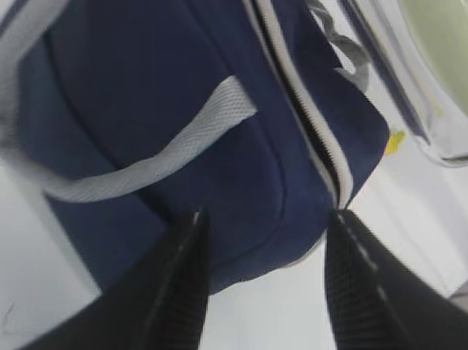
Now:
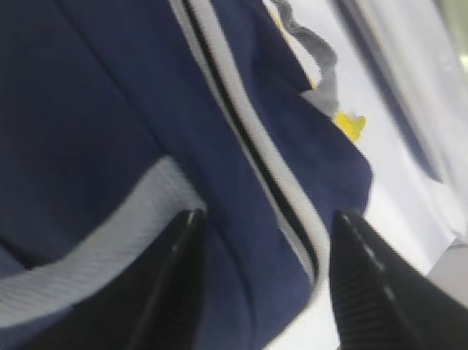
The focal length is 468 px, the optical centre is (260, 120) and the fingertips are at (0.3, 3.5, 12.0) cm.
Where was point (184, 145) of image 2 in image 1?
[244, 73]
